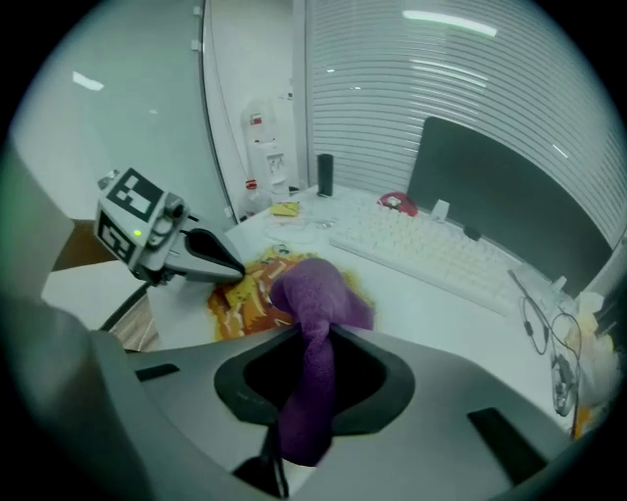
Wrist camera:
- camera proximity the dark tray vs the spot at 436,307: Dark tray not found
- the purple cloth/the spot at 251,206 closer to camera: The purple cloth
